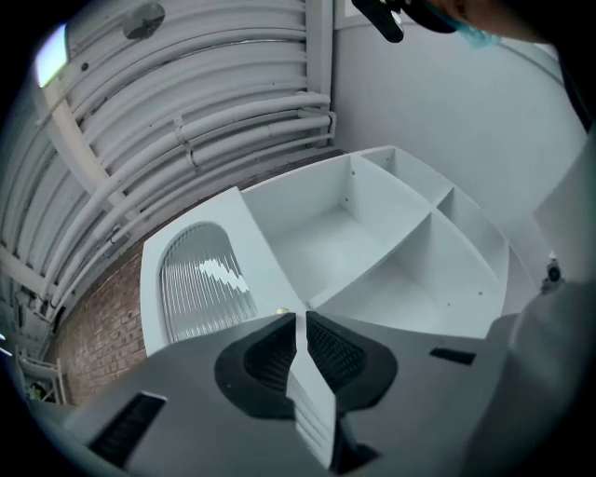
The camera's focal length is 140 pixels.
Quick check: how far is the point at (285, 224) from the point at (395, 127) (centimetres)? 96.5 centimeters.
Is distance camera to the point at (285, 224) smaller than 33 centimeters? Write 1 for yes and 0 for no. 0
Compute the depth of the point at (277, 150) in camera coordinates. [centimetres] 86.2 centimeters.
Work out how far the point at (258, 194) is from the camera's viewpoint. [centimetres] 36.4 centimeters.
From where this photo was taken, how far away is the point at (322, 257) (centimetres)? 48.2 centimeters.
Give me the range from the camera to the point at (265, 129). [centimetres] 71.2 centimeters.
